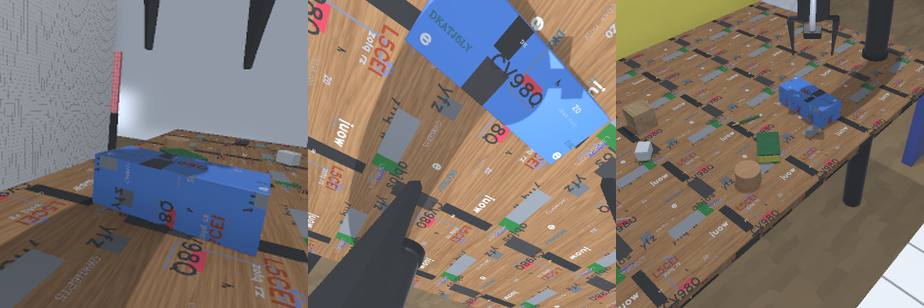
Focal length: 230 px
Say how far the surface at <535, 186> is from the box at <508, 72>. Tell me briefly.

Roughly 195 millimetres in a straight line.

What's the depth of the surface at <543, 189> in this frame? Tell me briefly.

Around 326 millimetres.

Estimate depth: the surface at <316, 126>. Answer in a sentence.

Its depth is about 331 millimetres.

Need depth of the surface at <547, 53> from the camera. Answer in a sentence.

The depth is 172 millimetres.

The box at <508, 72>: more than 400 millimetres from the lens or not? True or false?

False.

distance camera the surface at <453, 57>
Tell me briefly.

189 millimetres or so.

